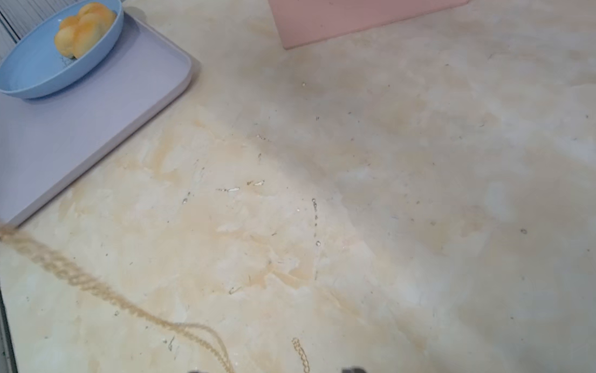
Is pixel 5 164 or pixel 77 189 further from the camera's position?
pixel 5 164

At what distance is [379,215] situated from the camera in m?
0.230

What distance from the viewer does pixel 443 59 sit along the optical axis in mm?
284

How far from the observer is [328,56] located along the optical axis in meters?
0.327

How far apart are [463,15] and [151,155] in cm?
29.1

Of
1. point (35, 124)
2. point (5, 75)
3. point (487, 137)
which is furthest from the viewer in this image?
point (5, 75)

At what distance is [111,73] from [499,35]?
1.316ft

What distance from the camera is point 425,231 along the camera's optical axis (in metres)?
0.217

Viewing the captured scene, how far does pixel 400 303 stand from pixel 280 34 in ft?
0.821

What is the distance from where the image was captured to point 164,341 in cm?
22.4

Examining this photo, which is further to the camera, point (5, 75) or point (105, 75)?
point (5, 75)

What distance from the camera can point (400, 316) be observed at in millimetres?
196

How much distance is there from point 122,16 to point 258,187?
0.330 meters

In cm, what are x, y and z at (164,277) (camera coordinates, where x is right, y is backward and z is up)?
(-9.4, -24.9, -5.9)

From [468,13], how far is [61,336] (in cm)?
38.6

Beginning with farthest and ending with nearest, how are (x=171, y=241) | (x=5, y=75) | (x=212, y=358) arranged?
(x=5, y=75), (x=171, y=241), (x=212, y=358)

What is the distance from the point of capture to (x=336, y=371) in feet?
0.624

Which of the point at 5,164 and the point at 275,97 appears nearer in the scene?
the point at 275,97

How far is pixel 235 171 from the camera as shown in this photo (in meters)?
0.283

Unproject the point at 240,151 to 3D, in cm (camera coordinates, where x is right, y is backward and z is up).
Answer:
(-4.8, -29.3, 2.6)

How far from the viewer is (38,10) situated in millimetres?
557

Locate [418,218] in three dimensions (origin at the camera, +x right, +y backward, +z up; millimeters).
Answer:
(70, -222, -18)

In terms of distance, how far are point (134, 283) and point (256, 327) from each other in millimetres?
101
